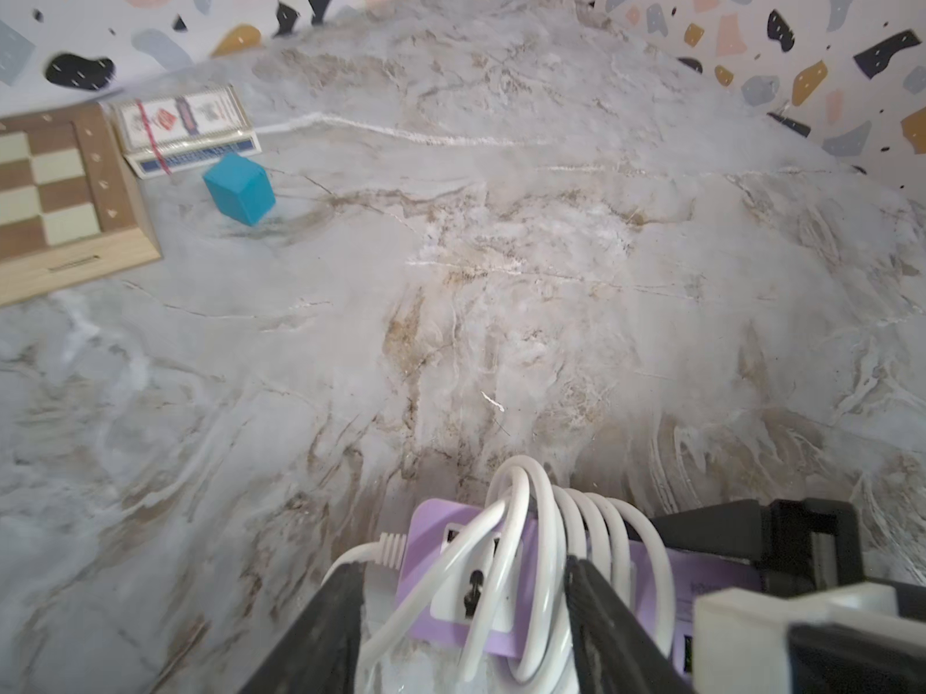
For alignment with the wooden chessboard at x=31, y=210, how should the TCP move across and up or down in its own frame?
Left by 25.7 centimeters and up by 5.9 centimeters.
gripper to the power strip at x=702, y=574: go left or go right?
Right.
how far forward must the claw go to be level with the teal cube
Approximately 22.7 centimeters.
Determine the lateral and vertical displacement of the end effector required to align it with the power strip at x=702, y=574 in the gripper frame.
Right by 9.5 centimeters and down by 5.4 centimeters.
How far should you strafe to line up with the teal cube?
Left by 15.6 centimeters.
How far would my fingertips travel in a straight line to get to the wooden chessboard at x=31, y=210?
Approximately 32.0 centimeters.
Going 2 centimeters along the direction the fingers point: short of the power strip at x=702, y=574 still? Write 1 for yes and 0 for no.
1
